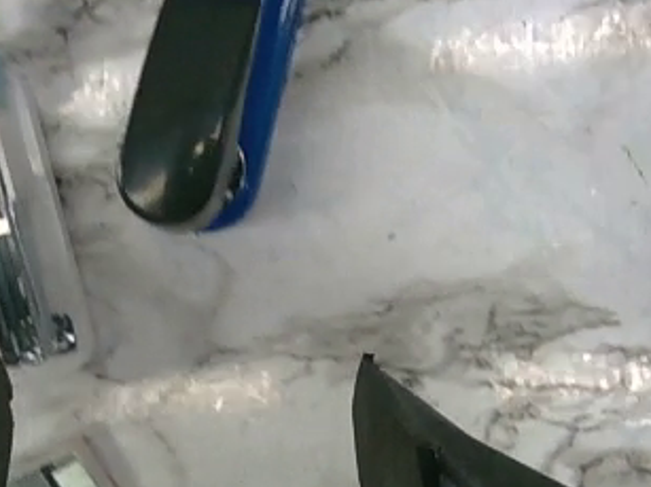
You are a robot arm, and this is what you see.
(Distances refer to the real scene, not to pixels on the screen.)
Judging from the image, how far is point <594, 411> from point <291, 51>? Tell me briefly.
That's roughly 150 mm.
I need to know which of point <314, 123> and point <202, 58> is farther from the camera. Tell me briefly.
I'd go with point <314, 123>.
Tell me how far into the scene point <594, 411> sits, measured from the camera. Tell me briefly.
The depth is 279 mm.
Range to point <571, 200>? Tell me briefly.
Point <571, 200> sits about 270 mm away.
Camera distance of point <107, 333>? Tell me briefly.
I'd say 287 mm.
Point <291, 51> — depth? Tell me briefly.
It's about 256 mm away.
In this picture, how far from the camera is point <431, 32>? Tell me briefly.
Maybe 265 mm.
